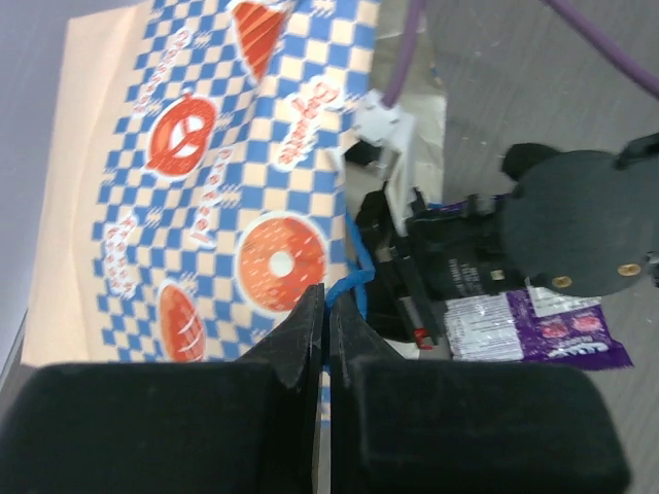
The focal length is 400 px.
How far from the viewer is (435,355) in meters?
0.375

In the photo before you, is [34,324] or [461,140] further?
[461,140]

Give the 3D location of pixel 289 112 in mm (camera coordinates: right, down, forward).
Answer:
(-23, -77, 229)

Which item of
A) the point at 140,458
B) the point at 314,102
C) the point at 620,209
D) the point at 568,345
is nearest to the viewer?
the point at 140,458

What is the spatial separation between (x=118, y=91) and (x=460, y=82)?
300 millimetres

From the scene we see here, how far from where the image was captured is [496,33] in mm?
378

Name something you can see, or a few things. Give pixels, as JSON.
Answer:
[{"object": "paper bag", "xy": [206, 154]}]

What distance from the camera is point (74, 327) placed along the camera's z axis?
1.042ft

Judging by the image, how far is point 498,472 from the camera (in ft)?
0.095

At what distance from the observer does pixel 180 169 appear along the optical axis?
0.276m

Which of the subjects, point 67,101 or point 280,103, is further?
point 67,101

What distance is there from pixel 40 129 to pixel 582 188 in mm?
521

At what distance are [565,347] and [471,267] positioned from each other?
15.1cm

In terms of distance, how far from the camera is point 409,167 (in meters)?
0.227

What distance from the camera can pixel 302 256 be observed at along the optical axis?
22.8cm

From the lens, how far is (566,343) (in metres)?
0.318

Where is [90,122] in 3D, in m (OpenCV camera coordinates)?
(-0.190, -0.099, 0.316)

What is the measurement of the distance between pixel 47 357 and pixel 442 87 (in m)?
0.420
